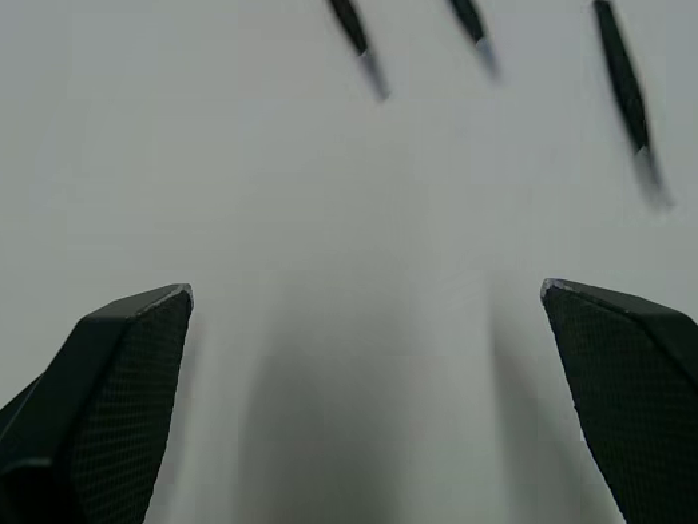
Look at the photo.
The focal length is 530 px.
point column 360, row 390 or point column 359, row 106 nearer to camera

point column 360, row 390

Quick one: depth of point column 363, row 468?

117 mm

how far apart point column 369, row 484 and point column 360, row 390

21 mm

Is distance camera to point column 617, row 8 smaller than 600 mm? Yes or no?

yes

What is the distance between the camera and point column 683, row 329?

72 mm

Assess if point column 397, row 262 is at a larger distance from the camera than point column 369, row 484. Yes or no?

yes

